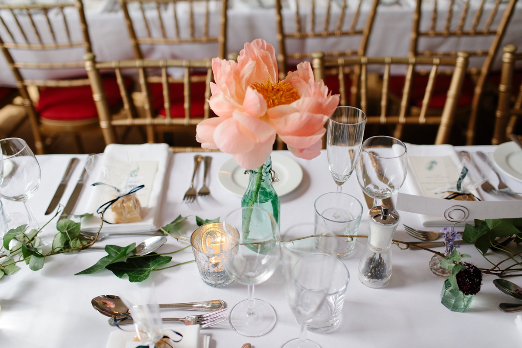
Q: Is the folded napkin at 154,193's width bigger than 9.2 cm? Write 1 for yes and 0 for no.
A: 1
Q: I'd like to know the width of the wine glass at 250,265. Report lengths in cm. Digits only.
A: 7.7
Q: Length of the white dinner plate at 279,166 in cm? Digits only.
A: 17.3
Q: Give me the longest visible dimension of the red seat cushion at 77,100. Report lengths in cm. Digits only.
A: 34.1
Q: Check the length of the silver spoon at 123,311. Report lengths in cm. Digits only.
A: 20.2
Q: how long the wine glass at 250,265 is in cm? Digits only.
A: 18.7
